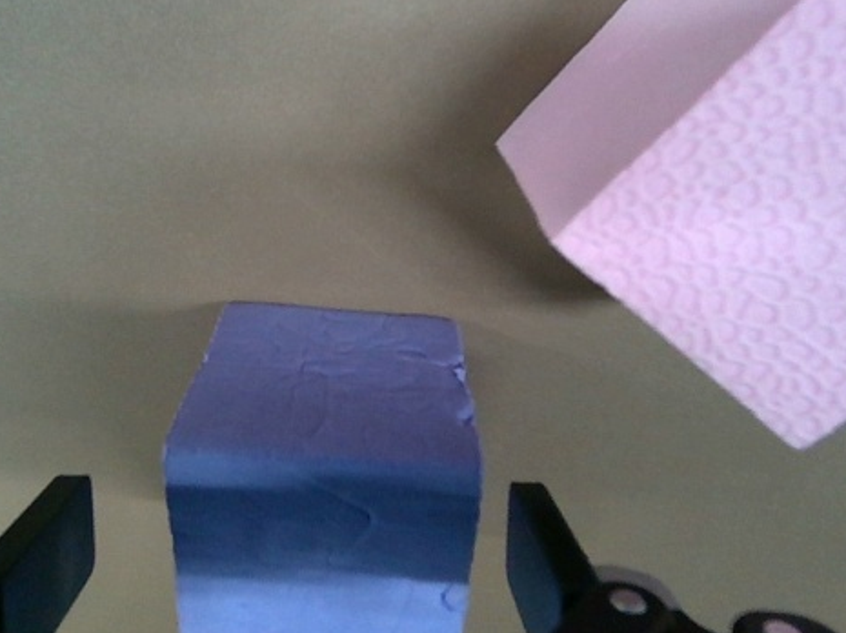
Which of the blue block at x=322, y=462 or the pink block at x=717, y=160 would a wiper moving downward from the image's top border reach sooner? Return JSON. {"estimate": "the pink block"}
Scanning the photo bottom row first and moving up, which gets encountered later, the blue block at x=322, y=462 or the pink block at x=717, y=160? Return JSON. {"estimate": "the pink block"}
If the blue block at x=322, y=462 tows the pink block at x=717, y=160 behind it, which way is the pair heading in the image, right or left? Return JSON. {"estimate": "left"}
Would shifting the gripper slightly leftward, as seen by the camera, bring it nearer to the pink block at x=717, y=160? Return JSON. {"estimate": "no"}
